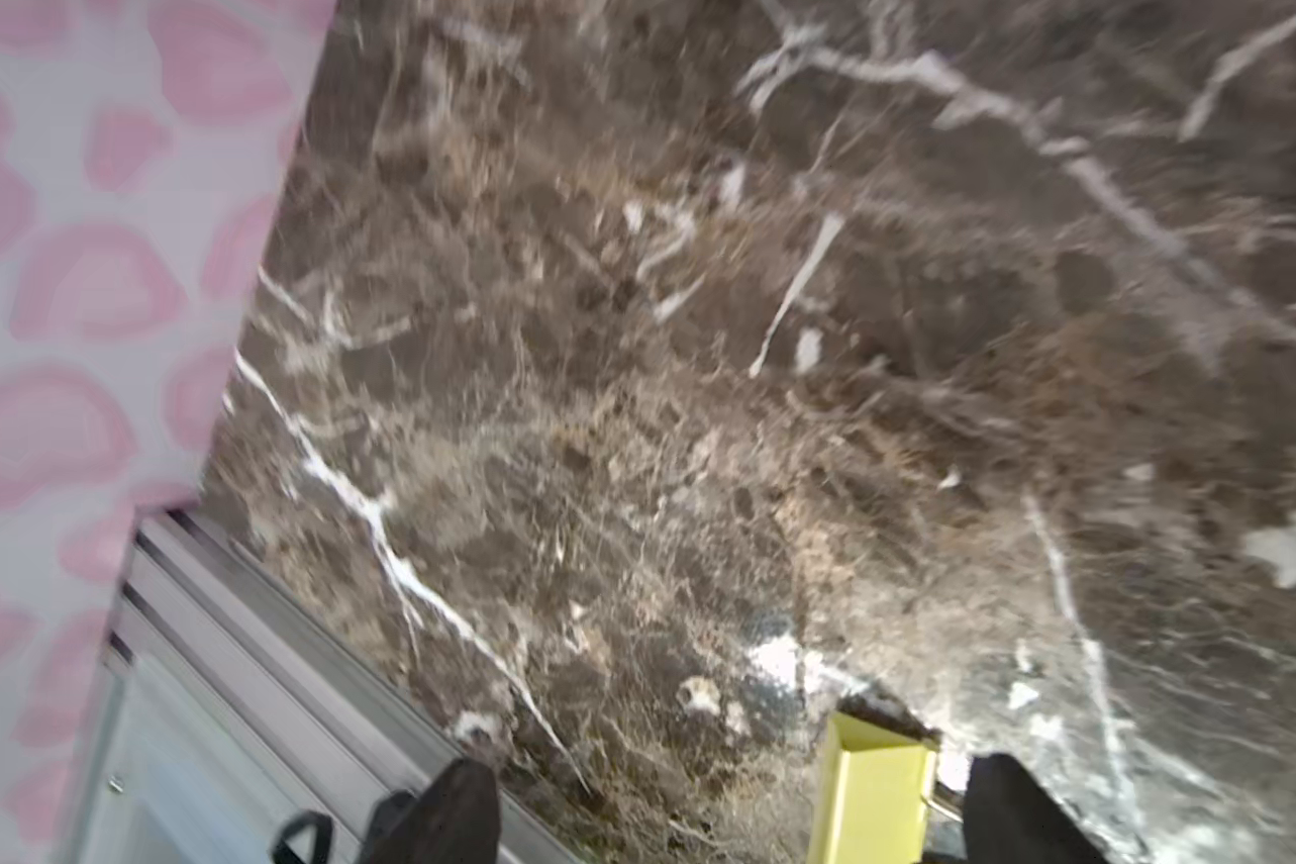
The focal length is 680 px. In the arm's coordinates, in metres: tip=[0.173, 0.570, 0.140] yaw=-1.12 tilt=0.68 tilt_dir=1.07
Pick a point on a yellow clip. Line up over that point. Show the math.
Yellow clip: at (874, 769)
Going straight down, the gripper lands at: (899, 618)
Error right in the picture ≈ -0.004 m
Error up in the picture ≈ -0.036 m
Picture right, in the arm's axes = (cos(yaw), sin(yaw)) = (cos(-1.12), sin(-1.12)) = (0.436, -0.900)
Picture up, in the arm's axes = (-sin(yaw), cos(yaw)) = (0.900, 0.436)
Move = error right × picture right + error up × picture up = -0.004 × (0.436, -0.900) + (-0.036) × (0.900, 0.436) = (-0.034, -0.012) m
New position = tip + move = (0.173, 0.570) + (-0.034, -0.012) = (0.139, 0.558) m
Distance to move = √((-0.034)² + (-0.012)²) = 0.036 m
Lined up already (within 0.02 m)? 0.036 ≥ 0.02, so no
